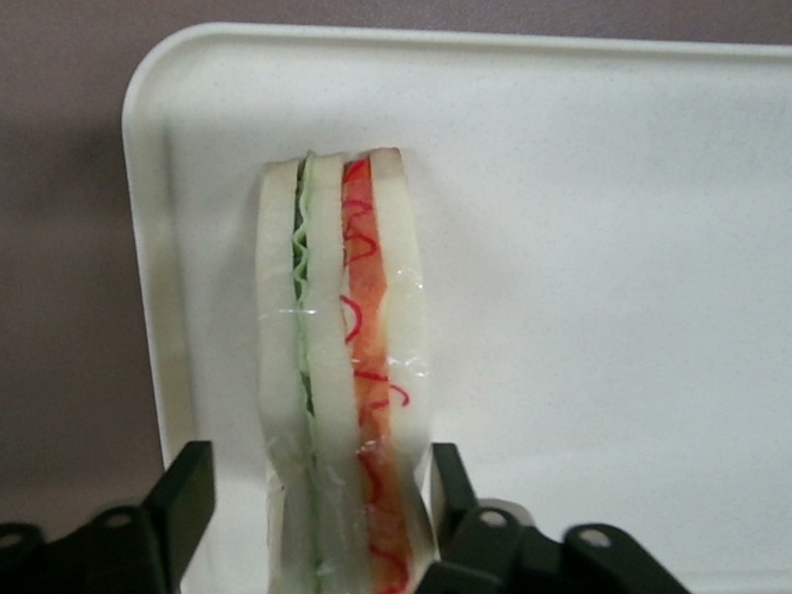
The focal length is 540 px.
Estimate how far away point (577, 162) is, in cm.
20.0
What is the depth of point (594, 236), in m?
0.210
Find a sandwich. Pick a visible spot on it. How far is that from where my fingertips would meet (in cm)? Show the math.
Where the fingertips would meet: pixel (324, 462), depth ~ 16.3 cm
Sandwich: pixel (340, 366), depth ~ 14.0 cm
Forward = object depth - fingertip depth = 14.0 - 16.3 = -2.3 cm
Right of the fingertips ~ 0.6 cm
Down from the fingertips ~ -3.2 cm
Total distance = sqrt(forward**2 + right**2 + down**2) = sqrt((-2.3)**2 + 0.6**2 + (-3.2)**2) = 4.0 cm
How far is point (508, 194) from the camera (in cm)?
20.2
